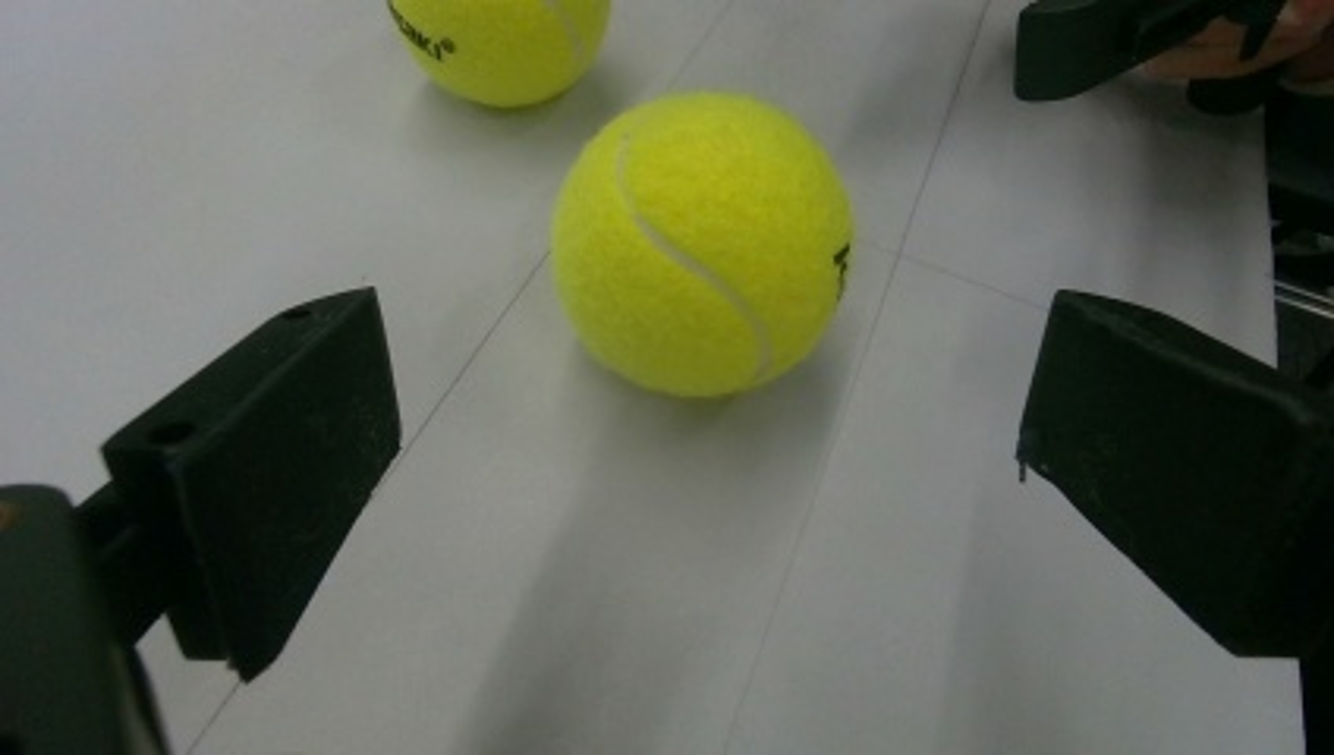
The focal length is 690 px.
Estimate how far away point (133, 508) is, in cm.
5.8
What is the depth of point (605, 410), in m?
0.170
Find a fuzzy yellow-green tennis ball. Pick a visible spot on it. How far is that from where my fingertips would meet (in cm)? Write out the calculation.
Where the fingertips would meet: pixel (696, 348), depth ~ 10.8 cm
Fuzzy yellow-green tennis ball: pixel (501, 51), depth ~ 18.9 cm
Forward = object depth - fingertip depth = 18.9 - 10.8 = 8.1 cm
Right of the fingertips ~ -5.0 cm
Down from the fingertips ~ -8.6 cm
Total distance = sqrt(forward**2 + right**2 + down**2) = sqrt(8.1**2 + (-5.0)**2 + (-8.6)**2) = 12.8 cm
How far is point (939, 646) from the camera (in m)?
0.145
